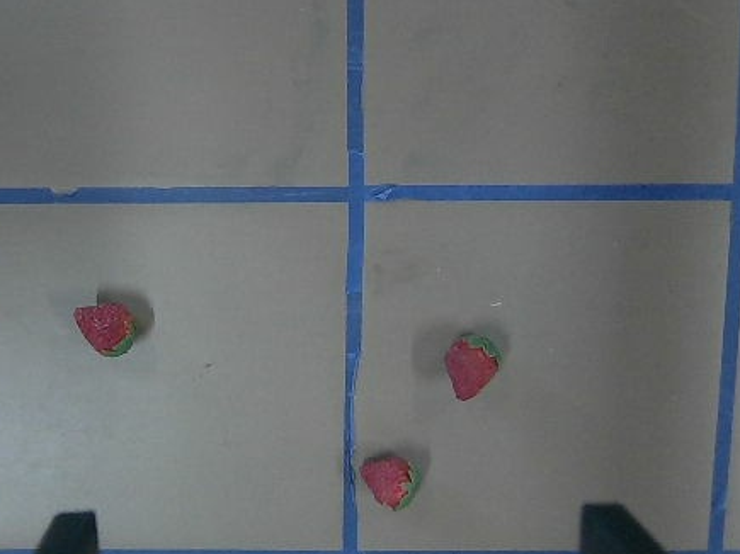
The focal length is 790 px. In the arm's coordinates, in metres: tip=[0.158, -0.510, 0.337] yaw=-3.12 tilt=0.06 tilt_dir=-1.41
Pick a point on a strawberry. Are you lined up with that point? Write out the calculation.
Strawberry: pixel (108, 325)
Going straight down, the gripper lands at: (304, 308)
Gap right in the image ≈ -0.118 m
Gap up in the image ≈ -0.003 m
Image right, in the arm's axes = (cos(yaw), sin(yaw)) = (cos(-3.12), sin(-3.12)) = (-1.000, -0.022)
Image up, in the arm's axes = (-sin(yaw), cos(yaw)) = (0.022, -1.000)
Move = gap right × image right + gap up × image up = -0.118 × (-1.000, -0.022) + (-0.003) × (0.022, -1.000) = (0.118, 0.006) m
Target = tip + move = (0.158, -0.510) + (0.118, 0.006) = (0.276, -0.504) m
Length of the move = √(0.118² + 0.006²) = 0.118 m
Lined up (within 0.02 m)? 0.118 ≥ 0.02, so no
